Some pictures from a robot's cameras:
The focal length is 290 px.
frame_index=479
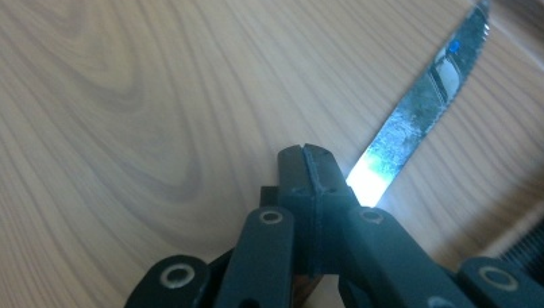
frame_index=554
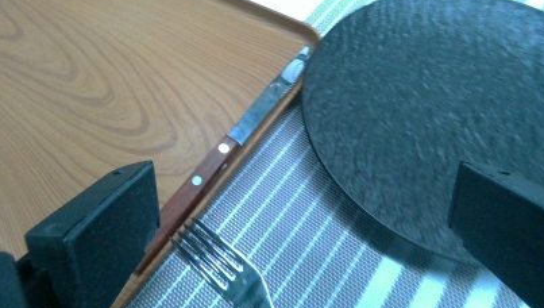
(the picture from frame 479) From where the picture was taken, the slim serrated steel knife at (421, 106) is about 11.2 centimetres away.
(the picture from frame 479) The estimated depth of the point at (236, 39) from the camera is 12.4 centimetres.
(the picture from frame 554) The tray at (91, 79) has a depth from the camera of 24.6 centimetres.
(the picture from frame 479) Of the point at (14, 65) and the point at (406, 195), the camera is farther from the point at (14, 65).
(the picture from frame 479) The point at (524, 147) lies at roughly 10.7 centimetres from the camera.
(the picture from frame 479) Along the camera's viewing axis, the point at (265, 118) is 11.8 centimetres out.
